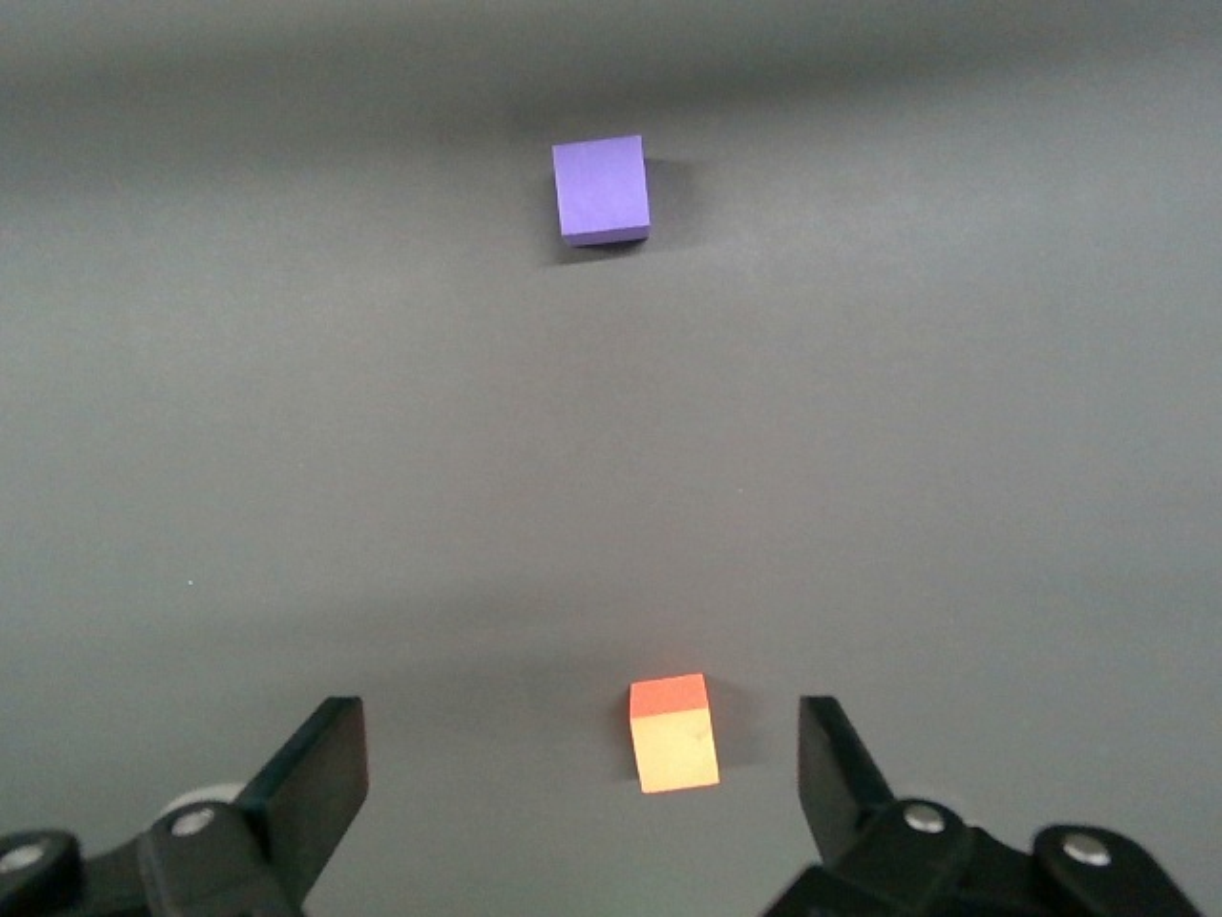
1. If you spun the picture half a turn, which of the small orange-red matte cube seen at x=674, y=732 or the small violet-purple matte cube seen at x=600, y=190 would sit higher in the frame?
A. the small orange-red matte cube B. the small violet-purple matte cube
A
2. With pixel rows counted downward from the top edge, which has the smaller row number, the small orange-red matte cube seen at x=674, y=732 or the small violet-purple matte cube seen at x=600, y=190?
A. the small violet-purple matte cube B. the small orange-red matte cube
A
